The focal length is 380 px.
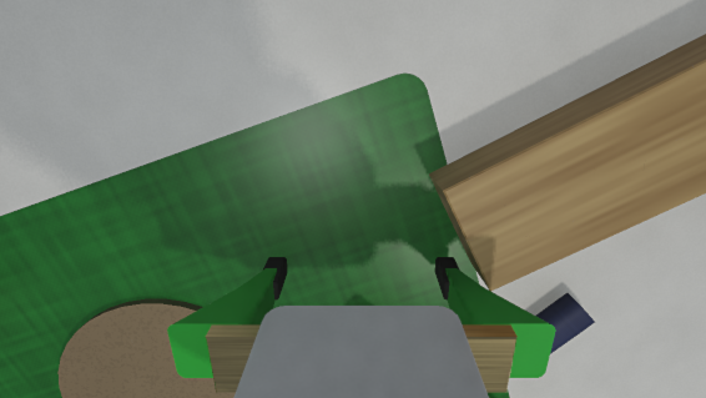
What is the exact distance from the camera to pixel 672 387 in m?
0.197

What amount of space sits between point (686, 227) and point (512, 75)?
0.361 ft

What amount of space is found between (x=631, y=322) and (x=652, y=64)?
0.122m

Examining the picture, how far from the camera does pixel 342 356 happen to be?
8.6 centimetres

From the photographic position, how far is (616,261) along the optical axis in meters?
0.173

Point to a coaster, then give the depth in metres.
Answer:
[136, 373], 0.182 metres

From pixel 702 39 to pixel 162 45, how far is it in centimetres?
20.0

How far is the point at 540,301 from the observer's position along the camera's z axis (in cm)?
17.9

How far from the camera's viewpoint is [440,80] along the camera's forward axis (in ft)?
0.484

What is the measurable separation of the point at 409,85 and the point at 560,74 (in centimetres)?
5.9

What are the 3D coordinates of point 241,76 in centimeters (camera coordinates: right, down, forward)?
(-4.2, -4.6, 14.6)

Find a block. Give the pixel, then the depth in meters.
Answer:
[609, 157], 0.131 meters

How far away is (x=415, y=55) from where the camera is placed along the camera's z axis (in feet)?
0.474

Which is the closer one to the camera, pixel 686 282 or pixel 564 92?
pixel 564 92

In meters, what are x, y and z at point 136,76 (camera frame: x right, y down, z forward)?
(-0.081, -0.046, 0.145)

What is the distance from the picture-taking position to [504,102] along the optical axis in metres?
0.150

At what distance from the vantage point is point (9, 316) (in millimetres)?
175
